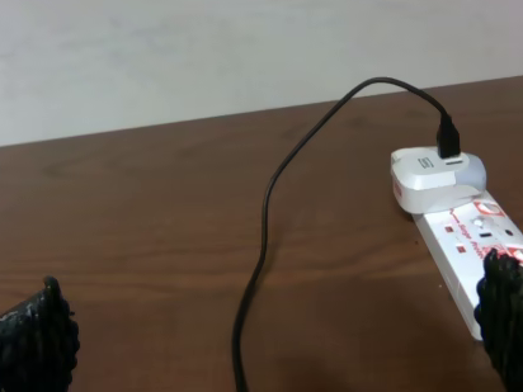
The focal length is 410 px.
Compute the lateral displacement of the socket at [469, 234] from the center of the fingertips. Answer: It comes to 152 mm right.
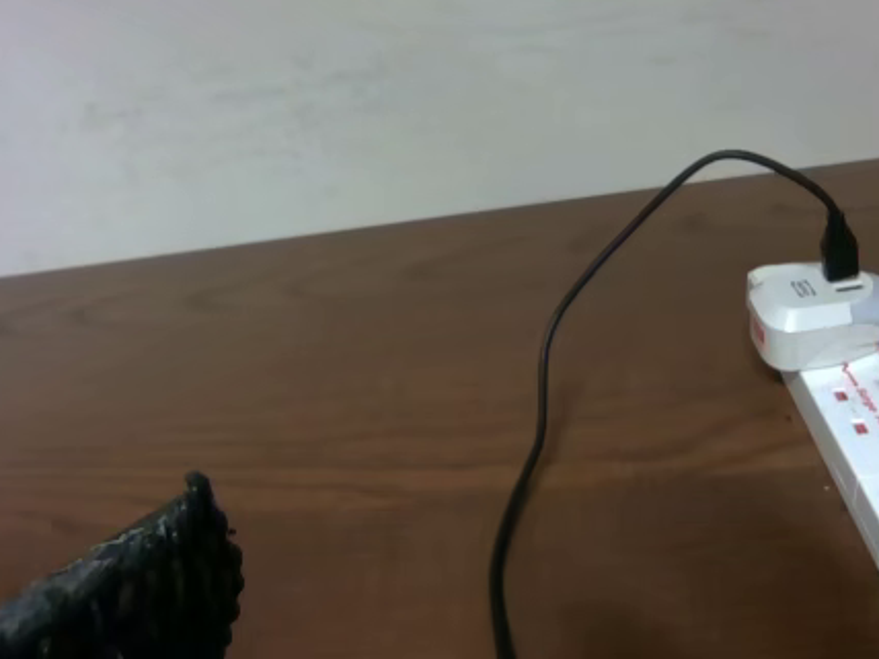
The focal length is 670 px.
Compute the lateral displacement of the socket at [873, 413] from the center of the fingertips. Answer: It comes to 150 mm right.
